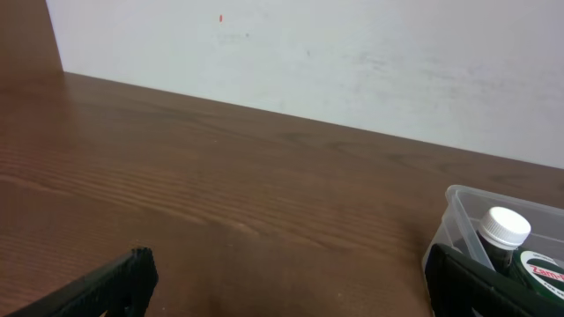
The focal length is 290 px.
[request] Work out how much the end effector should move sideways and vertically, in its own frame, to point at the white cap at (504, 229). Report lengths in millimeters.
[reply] 171 mm to the right, 74 mm down
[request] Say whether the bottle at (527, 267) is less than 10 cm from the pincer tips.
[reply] no
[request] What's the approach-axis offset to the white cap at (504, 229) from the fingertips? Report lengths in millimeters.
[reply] roughly 103 mm
